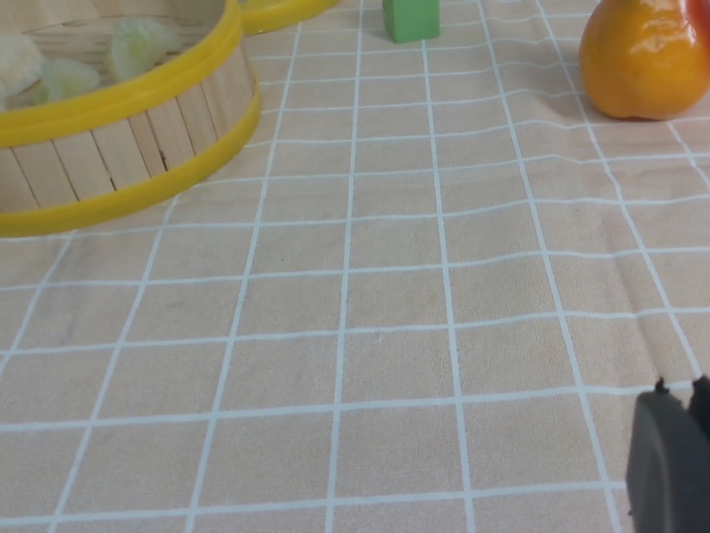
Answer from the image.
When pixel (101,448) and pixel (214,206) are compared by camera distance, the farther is pixel (214,206).
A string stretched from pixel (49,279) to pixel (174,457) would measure 5 inches.
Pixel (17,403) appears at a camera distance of 12 inches.
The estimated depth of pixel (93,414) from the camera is 11 inches.
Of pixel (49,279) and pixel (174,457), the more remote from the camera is pixel (49,279).
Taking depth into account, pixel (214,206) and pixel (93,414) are 5 inches apart.
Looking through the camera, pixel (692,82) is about 14 inches away.
